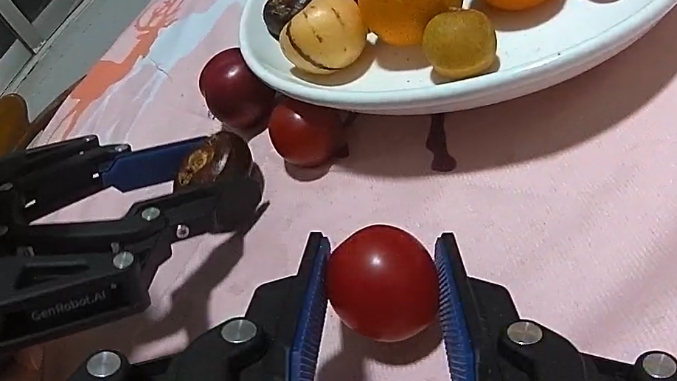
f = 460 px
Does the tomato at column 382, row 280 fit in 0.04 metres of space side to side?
yep
